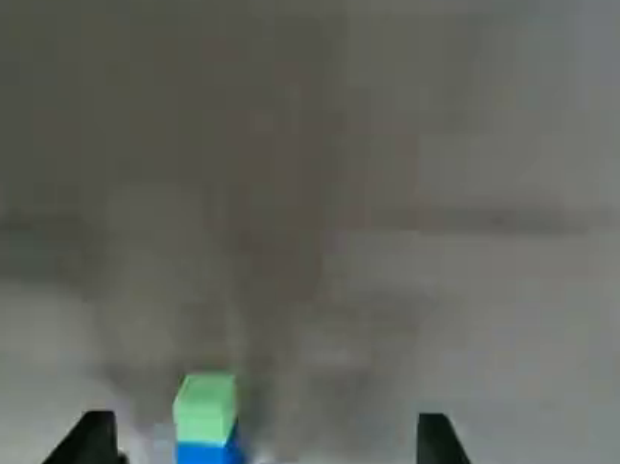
Tell me the distance from the viewpoint to the spot at x=310, y=399. Answer in centimetres. No need to be exact. Answer in JSON. Answer: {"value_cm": 25}
Let me know the depth of the spot at x=217, y=427. Answer in centimetres. No need to be exact. Answer in JSON. Answer: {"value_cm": 23}
How long would a straight line from the spot at x=217, y=427 to the spot at x=518, y=315 be, in centimetres? No need to be exact. Answer in JSON. Answer: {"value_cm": 12}
Could you estimate how far the spot at x=453, y=384 is from the camera, in centimetres? No need to be exact. Answer in JSON. Answer: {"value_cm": 24}
what depth is the spot at x=317, y=406 at
Answer in centimetres. No need to be exact. Answer in JSON. Answer: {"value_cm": 25}
Camera distance of the spot at x=334, y=437, in centimetres? No need to be exact. Answer in JSON. Answer: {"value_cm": 26}
